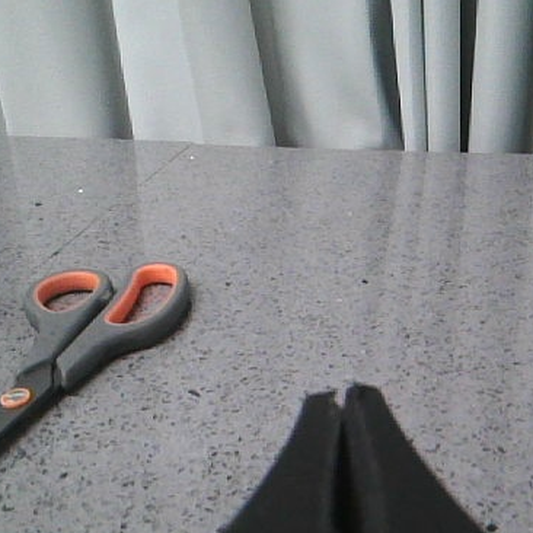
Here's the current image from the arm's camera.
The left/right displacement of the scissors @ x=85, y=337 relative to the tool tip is 110 millimeters left.
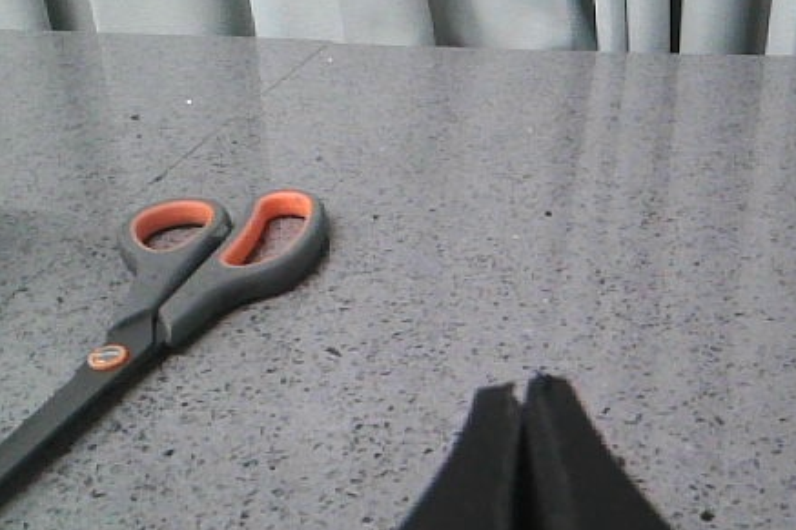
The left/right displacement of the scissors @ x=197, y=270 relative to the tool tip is 113 millimeters left.
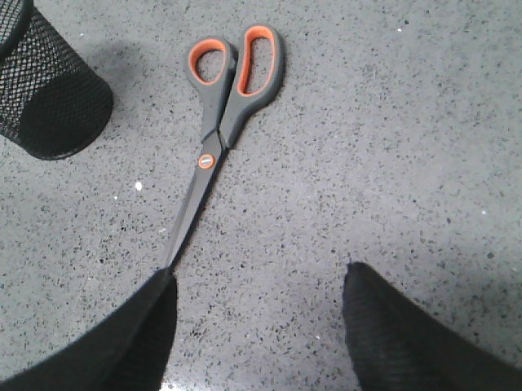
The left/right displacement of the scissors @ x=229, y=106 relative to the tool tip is 22 millimeters left.
